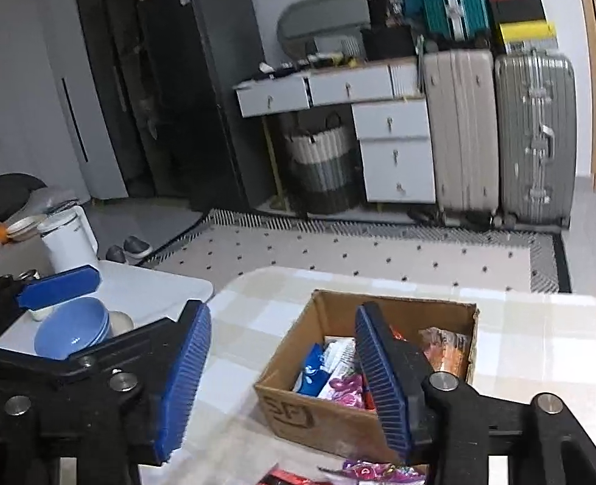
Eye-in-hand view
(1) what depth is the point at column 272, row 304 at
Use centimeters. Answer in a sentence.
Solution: The depth of the point at column 272, row 304 is 68.0 cm.
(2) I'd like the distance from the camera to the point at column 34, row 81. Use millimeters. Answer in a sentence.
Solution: In camera coordinates, the point at column 34, row 81 has a depth of 2750 mm.
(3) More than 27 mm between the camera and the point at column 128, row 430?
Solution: Yes.
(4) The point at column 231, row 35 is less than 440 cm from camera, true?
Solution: Yes.
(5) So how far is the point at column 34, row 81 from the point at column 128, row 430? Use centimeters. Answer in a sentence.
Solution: A straight line from the point at column 34, row 81 to the point at column 128, row 430 would be 403.0 cm long.
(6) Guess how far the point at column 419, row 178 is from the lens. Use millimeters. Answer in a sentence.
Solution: From the lens, the point at column 419, row 178 is about 1781 mm away.
